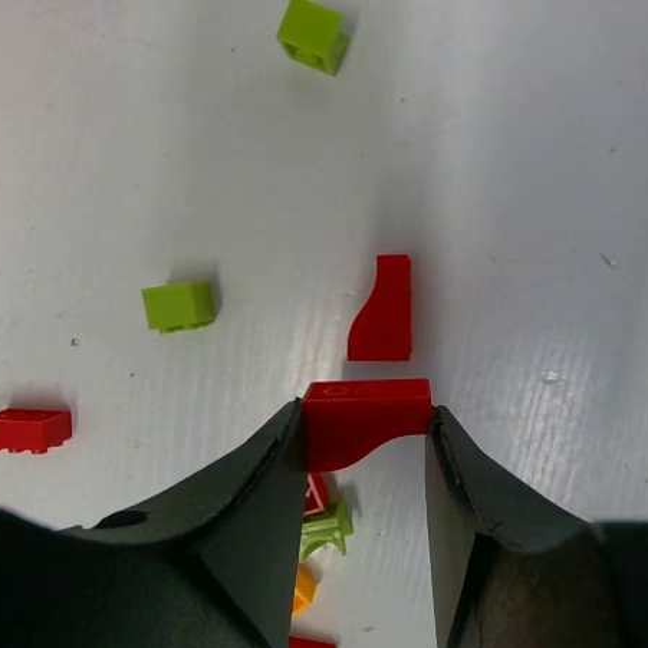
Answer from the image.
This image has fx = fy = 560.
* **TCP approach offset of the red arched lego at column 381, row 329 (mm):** 31
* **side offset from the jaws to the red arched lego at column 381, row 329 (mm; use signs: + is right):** 3
